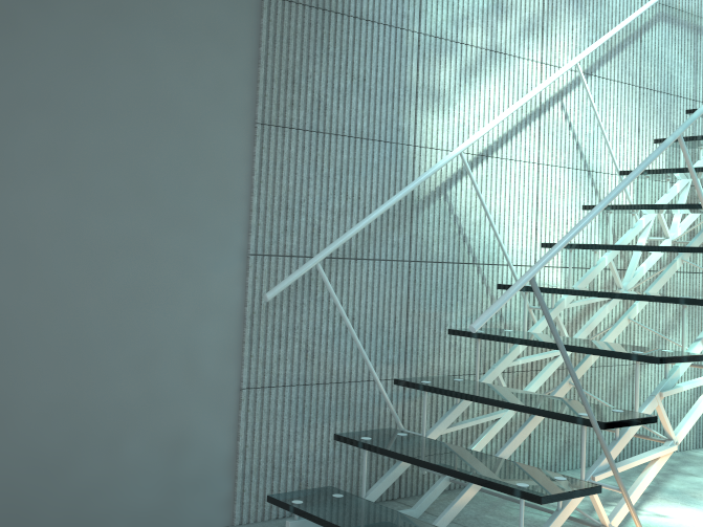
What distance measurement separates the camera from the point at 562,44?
370 centimetres

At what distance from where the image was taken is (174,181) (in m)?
2.69

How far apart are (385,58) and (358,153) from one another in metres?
0.35

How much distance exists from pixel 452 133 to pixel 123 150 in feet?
4.18

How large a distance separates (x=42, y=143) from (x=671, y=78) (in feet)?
9.57

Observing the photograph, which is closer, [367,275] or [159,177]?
[159,177]

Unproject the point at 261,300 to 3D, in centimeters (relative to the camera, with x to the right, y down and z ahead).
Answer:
(-28, 11, 288)

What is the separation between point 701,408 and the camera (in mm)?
2855

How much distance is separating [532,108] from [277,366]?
1.49m

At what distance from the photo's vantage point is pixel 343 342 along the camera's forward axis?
3071 mm

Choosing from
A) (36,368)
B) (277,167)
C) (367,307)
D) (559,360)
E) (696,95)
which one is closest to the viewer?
(36,368)

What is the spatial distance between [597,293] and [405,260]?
0.65m

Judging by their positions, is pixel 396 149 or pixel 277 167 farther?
pixel 396 149

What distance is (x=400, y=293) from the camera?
127 inches

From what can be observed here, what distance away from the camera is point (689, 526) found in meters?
3.08

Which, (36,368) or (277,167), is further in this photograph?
(277,167)

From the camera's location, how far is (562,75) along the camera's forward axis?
372 centimetres

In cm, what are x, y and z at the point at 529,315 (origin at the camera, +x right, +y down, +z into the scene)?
(69, 20, 363)

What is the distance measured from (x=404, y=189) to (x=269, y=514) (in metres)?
1.11

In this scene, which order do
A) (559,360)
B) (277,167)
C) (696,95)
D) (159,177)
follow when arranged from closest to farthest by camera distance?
(159,177) → (277,167) → (559,360) → (696,95)

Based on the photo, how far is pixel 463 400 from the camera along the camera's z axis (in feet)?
10.2

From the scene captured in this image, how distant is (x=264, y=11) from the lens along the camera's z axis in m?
2.83

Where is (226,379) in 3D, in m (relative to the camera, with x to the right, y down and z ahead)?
(-0.37, 0.35, 2.83)
